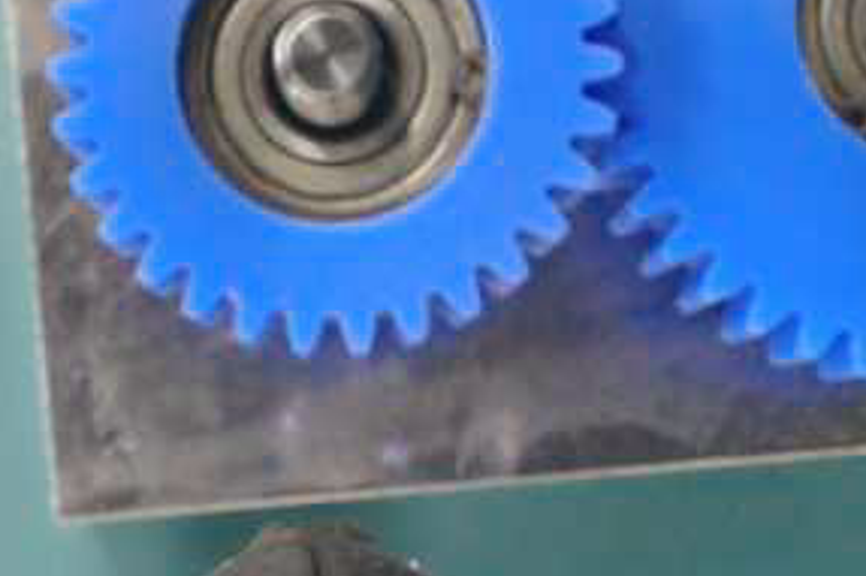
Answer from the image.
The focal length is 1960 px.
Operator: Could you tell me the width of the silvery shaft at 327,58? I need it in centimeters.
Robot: Maybe 1.2 cm.
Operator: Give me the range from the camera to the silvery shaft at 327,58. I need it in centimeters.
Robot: Depth: 20.7 cm.
